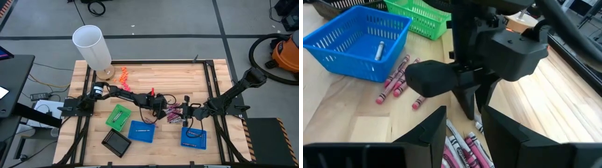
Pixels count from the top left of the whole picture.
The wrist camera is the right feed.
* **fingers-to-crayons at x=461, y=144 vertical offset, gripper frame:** 8.9 centimeters down
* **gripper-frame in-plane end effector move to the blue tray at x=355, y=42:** 20.3 centimeters to the left, 2.9 centimeters up
